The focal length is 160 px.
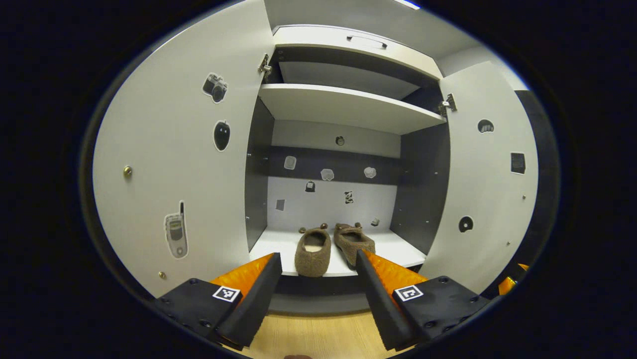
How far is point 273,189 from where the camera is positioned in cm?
56.1

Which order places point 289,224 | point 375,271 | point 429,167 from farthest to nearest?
point 289,224
point 429,167
point 375,271

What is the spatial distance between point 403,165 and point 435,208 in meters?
0.238

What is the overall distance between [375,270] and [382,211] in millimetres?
548

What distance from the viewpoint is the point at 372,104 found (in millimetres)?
323

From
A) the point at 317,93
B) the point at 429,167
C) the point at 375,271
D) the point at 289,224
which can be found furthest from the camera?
the point at 289,224

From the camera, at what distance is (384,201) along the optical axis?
0.600 metres

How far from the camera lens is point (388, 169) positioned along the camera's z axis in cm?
58.0

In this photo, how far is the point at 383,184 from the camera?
589 mm

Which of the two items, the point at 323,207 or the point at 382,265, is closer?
the point at 382,265

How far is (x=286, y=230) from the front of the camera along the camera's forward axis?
1.868ft

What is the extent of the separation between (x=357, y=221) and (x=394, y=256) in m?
0.235

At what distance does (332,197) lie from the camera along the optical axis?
578mm

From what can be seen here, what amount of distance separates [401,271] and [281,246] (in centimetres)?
42.3

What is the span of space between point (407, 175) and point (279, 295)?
675mm

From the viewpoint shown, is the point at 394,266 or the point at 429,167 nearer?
the point at 394,266

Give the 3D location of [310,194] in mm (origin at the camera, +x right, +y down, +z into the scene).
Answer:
(-27, 55, 573)

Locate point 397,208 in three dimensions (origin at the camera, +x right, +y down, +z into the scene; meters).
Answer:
(0.320, 0.127, 0.574)

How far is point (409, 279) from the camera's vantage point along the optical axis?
0.267ft

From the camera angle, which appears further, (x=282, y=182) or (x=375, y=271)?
(x=282, y=182)

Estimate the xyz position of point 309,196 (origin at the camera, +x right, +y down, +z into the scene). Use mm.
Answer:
(-33, 63, 573)

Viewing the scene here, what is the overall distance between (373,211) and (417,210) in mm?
184
